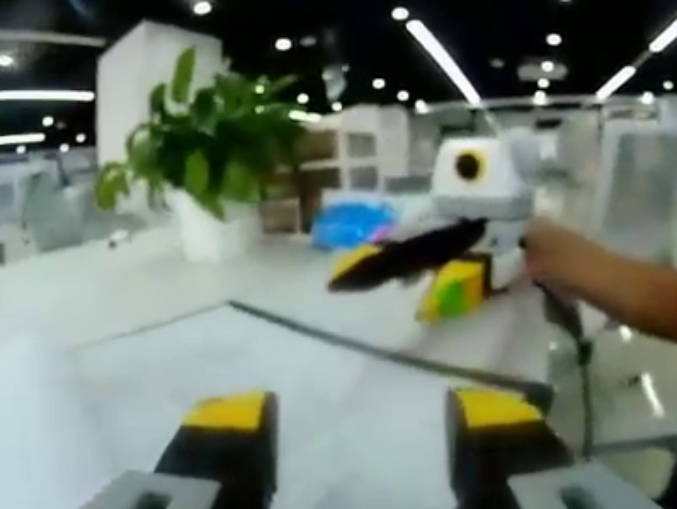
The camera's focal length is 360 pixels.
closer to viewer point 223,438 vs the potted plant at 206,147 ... Point 223,438
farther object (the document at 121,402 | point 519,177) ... Point 519,177
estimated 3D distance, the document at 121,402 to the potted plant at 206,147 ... 39 centimetres
